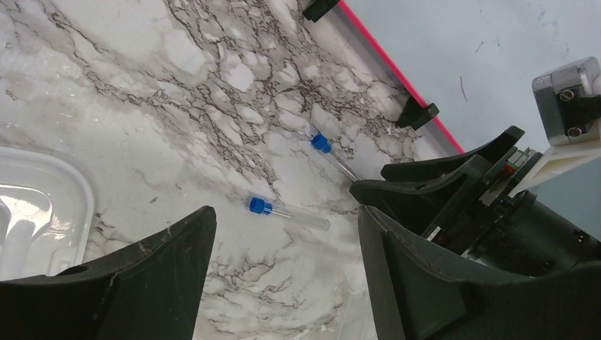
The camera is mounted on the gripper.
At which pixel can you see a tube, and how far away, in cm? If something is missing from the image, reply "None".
(298, 216), 29 centimeters
